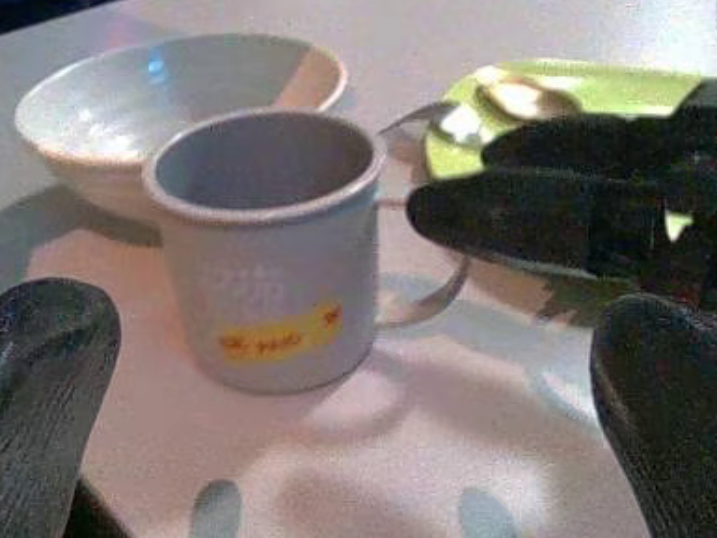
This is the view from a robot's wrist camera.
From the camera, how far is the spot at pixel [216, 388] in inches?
10.4 inches

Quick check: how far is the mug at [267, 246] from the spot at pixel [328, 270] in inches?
0.9 inches

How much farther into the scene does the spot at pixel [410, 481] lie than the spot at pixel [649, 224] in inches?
1.2 inches

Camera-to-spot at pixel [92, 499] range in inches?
9.2 inches

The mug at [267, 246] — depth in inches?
9.1 inches

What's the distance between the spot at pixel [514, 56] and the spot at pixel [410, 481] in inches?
13.8 inches

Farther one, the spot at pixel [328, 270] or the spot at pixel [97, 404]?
the spot at pixel [328, 270]

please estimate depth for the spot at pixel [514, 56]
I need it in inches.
19.8 inches

